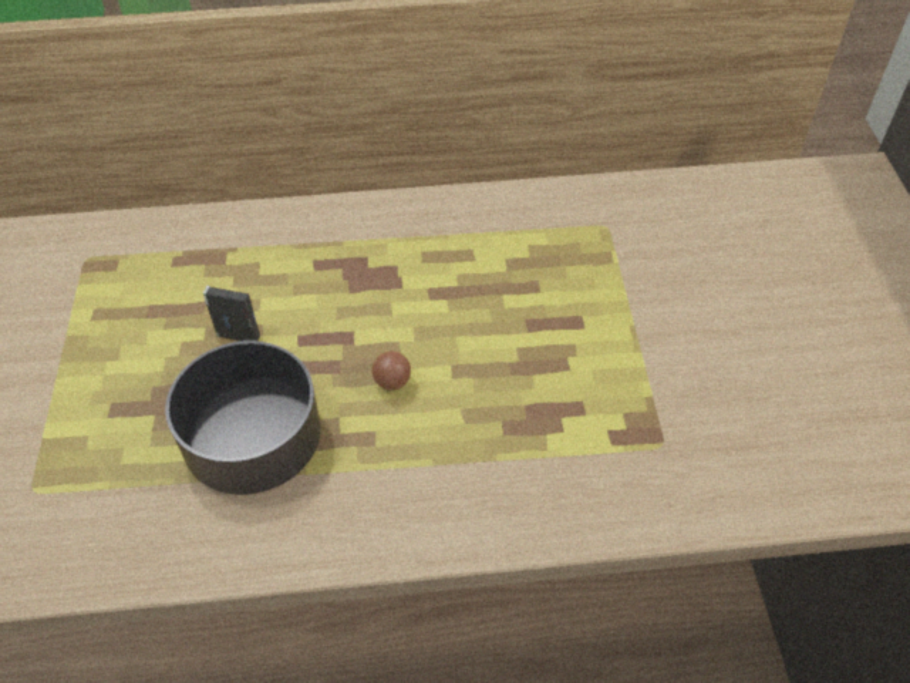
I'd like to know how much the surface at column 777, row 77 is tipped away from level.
90 deg.
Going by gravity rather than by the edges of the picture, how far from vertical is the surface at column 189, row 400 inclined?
2 deg.
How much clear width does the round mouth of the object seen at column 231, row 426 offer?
13.1cm.
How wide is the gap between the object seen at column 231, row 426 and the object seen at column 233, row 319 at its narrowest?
4.5cm.
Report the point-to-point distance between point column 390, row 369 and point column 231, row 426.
16.6cm.
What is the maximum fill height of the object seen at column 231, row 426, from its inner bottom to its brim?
5.5cm.
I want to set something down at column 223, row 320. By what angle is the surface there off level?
90 deg.
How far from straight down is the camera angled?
39 deg.
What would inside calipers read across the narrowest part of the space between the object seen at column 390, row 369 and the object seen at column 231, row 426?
6.2cm.
